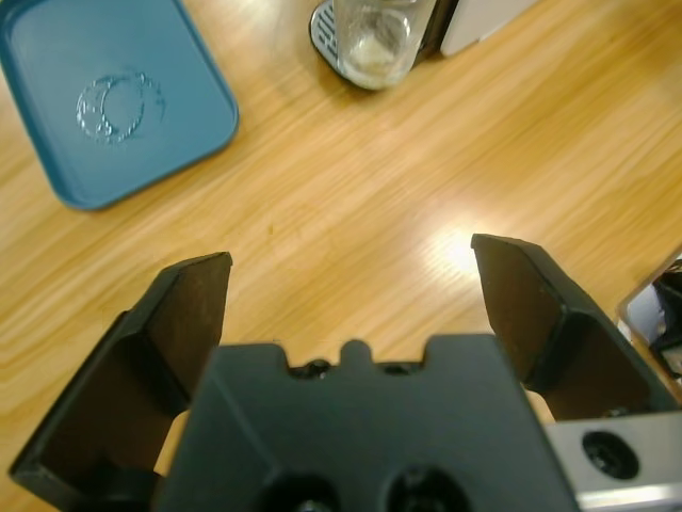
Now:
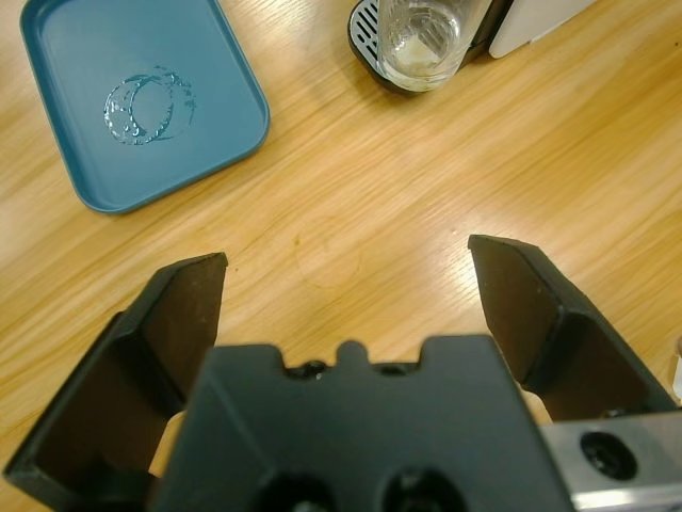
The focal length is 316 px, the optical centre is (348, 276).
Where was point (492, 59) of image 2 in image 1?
[444, 56]
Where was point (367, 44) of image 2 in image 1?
[327, 44]
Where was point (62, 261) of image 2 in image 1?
[41, 258]
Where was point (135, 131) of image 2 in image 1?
[108, 130]
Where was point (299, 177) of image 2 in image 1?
[270, 170]
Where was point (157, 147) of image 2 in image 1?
[130, 145]
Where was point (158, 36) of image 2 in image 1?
[127, 38]
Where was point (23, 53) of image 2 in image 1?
out of view
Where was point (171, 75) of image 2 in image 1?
[140, 75]
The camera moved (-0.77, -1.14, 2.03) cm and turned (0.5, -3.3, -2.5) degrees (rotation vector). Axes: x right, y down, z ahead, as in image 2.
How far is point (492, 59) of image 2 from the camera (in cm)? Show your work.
In image 1: (444, 56)
Lens distortion: small
Corrected for the turn = (444, 56) rotated by (-0.5, 3.3, 2.5) degrees = (473, 61)
Disparity in x = 473 - 492 = -19 px
Pixels from centre = 473 - 348 = 125 px
Depth = (focal length × move right - pixels from centre × move ahead) / disparity = (316 × (-0.77) - 125 × 2.03) / (-19) = (-243.32 - 253.75) / (-19) = -497.07 / (-19) = 26.2 cm
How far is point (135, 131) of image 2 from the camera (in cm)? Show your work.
In image 1: (108, 130)
Lens distortion: small
Corrected for the turn = (108, 130) rotated by (-0.5, 3.3, 2.5) degrees = (143, 130)
Disparity in x = 143 - 135 = 8 px, too small to triangulate
Estimated depth ≈ 26.4 cm
